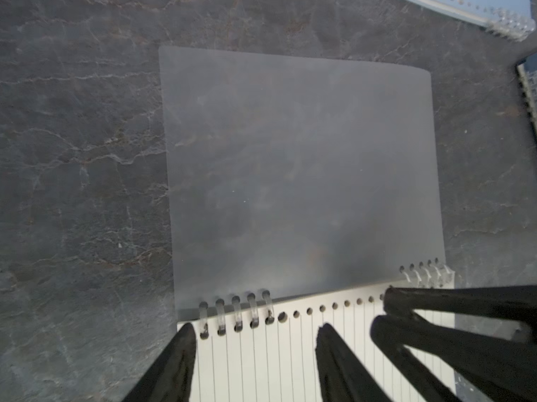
To point the jaws dead-on at the notebook at (492, 5), how much should they move horizontally and vertically in the gripper's own frame? I need it in cm.
Answer: right 20.9 cm and up 13.5 cm
How far forward must the end effector still travel before its fingertips draw level with the notebook at (492, 5)? I need it in cm.
Answer: 19.9 cm
